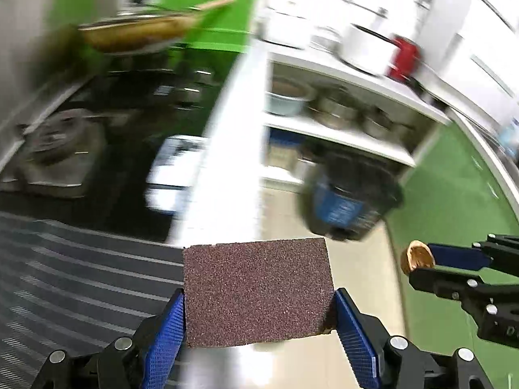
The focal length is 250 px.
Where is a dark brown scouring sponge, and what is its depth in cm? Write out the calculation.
Location: (270, 290)
Opposite edges: (255, 242), (262, 341)
Span in the image = sqrt((262 - 255)**2 + (341 - 242)**2) = 99 px
Real span ~ 4.6 cm
Distance = focal length * real span / span in the image = 250 * 4.6 / 99 = 11.6 cm
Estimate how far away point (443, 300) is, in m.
0.839
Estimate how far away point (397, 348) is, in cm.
6.8
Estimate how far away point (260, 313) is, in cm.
10.5
